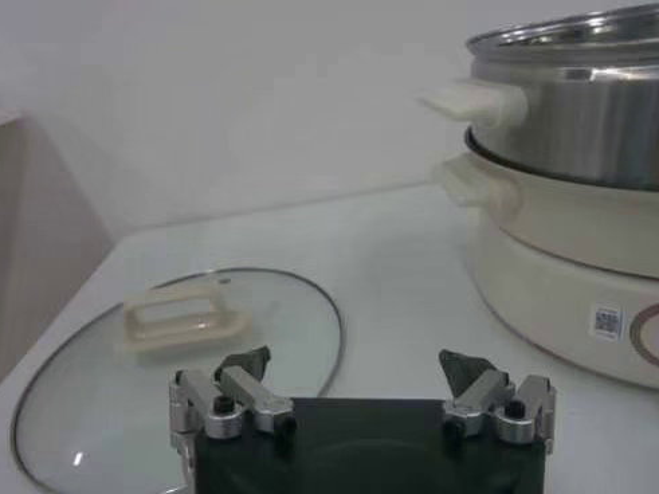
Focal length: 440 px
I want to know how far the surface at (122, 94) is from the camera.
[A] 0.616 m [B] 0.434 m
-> [A] 0.616 m
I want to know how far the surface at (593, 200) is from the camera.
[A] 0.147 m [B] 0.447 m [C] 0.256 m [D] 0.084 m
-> [C] 0.256 m
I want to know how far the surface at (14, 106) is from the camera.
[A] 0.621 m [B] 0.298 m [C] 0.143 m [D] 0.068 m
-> [A] 0.621 m
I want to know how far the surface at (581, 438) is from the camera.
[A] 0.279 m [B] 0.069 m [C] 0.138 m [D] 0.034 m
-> [A] 0.279 m
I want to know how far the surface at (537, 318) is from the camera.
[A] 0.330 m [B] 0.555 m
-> [A] 0.330 m
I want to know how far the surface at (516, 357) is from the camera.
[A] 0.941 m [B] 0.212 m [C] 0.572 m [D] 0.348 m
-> [D] 0.348 m
